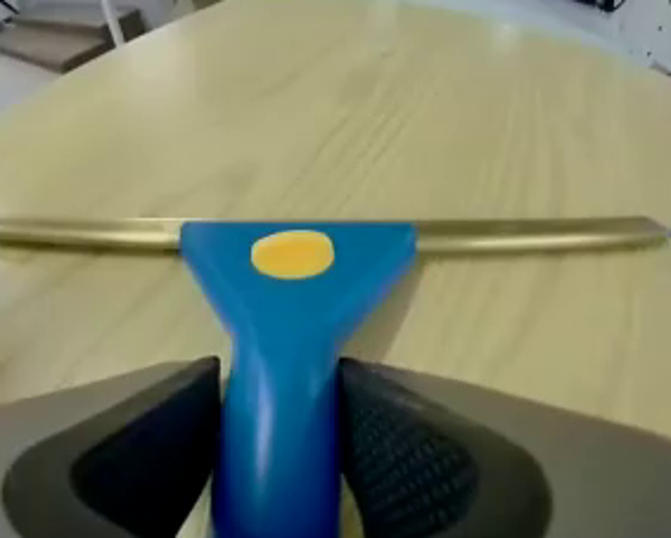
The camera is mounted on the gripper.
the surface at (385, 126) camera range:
0.196 meters
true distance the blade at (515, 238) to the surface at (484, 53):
0.207 meters
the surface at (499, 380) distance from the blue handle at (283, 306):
0.075 meters
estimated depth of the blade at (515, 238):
0.146 meters
